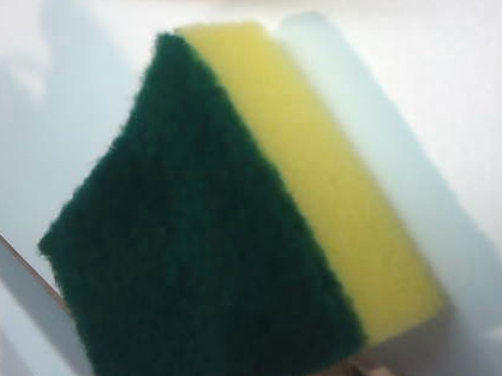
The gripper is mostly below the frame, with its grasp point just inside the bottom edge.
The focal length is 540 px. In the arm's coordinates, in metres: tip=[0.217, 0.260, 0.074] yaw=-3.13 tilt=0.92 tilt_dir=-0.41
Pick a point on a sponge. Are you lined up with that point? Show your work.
Sponge: at (219, 246)
Spot straight below the gripper: (252, 332)
Error right in the image: about -0.009 m
Error up in the image: about 0.015 m
Image right, in the arm's axes = (cos(yaw), sin(yaw)) = (cos(-3.13), sin(-3.13)) = (-1.000, -0.012)
Image up, in the arm's axes = (-sin(yaw), cos(yaw)) = (0.012, -1.000)
Move = error right * image right + error up * image up = -0.009 * (-1.000, -0.012) + 0.015 * (0.012, -1.000) = (0.009, -0.015) m
Target = tip + move = (0.217, 0.260) + (0.009, -0.015) = (0.226, 0.245) m
Length of the move = sqrt(0.009^2 + (-0.015)^2) = 0.017 m
Lined up (within 0.02 m)? 0.017 < 0.02, so yes
